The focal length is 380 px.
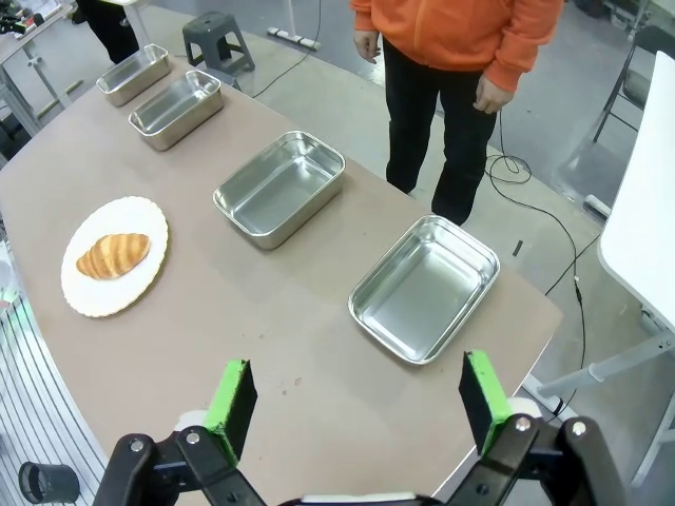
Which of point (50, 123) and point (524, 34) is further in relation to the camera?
point (50, 123)

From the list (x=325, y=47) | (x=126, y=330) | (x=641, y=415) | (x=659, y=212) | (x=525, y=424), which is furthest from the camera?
(x=325, y=47)

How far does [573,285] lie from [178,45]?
3131mm

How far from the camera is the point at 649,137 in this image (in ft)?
2.099

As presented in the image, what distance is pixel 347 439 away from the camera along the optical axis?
1.399 ft

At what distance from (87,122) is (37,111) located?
251.5 cm

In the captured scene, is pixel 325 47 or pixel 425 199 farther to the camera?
pixel 325 47

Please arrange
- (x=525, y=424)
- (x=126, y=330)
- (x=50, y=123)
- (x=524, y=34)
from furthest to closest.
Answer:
(x=50, y=123) → (x=524, y=34) → (x=126, y=330) → (x=525, y=424)

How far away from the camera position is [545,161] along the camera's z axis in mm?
1742

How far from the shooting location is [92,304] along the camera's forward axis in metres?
0.515

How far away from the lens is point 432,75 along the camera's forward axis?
937 mm

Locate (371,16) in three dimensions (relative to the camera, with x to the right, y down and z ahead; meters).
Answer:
(0.085, -0.616, 0.817)

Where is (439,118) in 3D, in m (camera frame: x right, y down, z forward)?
(0.556, -0.782, 1.938)

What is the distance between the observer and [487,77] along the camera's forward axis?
74.9 centimetres

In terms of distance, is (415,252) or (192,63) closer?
(415,252)

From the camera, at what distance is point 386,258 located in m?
0.479

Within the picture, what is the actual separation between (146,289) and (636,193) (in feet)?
2.934

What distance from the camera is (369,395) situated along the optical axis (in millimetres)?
450

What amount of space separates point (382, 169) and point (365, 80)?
0.730m

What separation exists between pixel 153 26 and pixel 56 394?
349.4 centimetres

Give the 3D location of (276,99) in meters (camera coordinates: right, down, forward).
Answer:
(-0.361, -0.957, 2.096)

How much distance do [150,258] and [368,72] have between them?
2.045 meters

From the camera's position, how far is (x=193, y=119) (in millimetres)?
667
